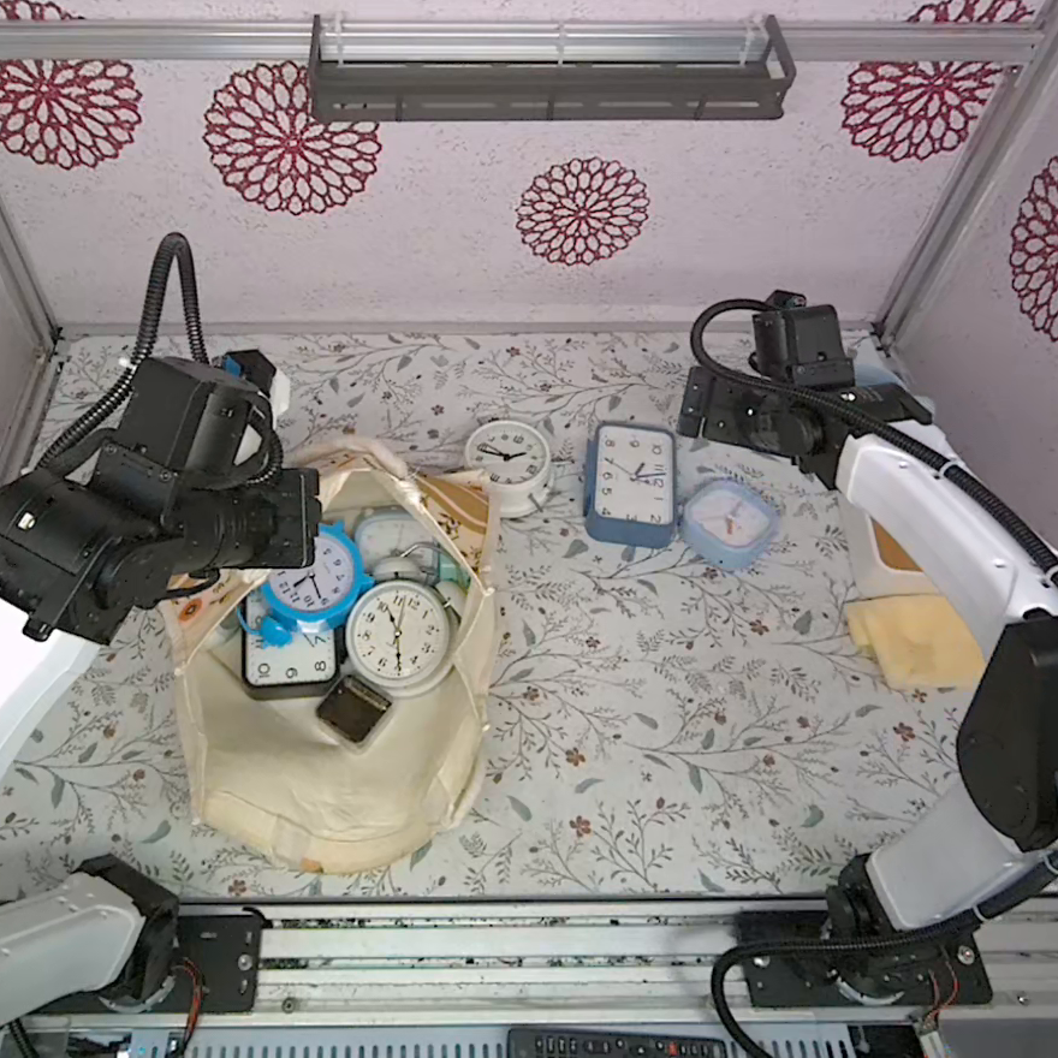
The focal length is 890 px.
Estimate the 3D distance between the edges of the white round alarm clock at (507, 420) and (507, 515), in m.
0.11
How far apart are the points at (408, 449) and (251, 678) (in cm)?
34.6
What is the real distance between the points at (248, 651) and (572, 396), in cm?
52.5
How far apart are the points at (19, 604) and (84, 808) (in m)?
0.52
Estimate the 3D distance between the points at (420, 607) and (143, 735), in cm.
29.9
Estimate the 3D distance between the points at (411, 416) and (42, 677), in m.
0.75
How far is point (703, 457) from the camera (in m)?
1.09
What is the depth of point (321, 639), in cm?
90.3
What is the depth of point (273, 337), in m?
1.23
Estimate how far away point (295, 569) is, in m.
0.58
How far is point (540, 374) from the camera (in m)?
1.19
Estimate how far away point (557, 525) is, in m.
1.03
